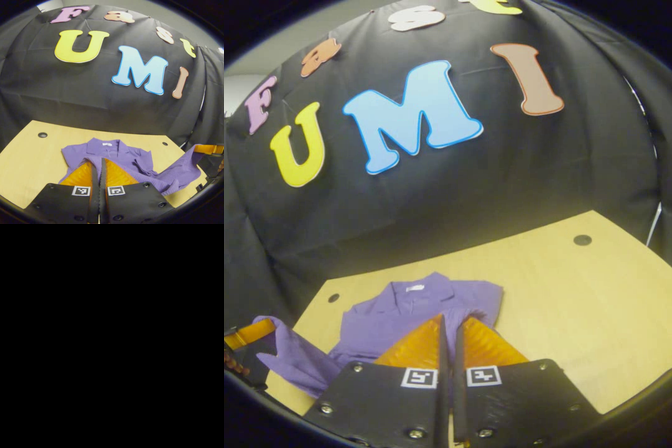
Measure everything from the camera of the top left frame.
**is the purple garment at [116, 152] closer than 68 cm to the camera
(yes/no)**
yes

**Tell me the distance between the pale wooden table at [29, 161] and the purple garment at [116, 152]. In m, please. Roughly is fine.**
0.43 m

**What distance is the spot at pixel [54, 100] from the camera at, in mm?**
569 mm

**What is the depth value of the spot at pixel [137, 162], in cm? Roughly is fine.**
39 cm

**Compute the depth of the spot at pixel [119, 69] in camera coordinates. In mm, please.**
588 mm

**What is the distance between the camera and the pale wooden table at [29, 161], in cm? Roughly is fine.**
25 cm

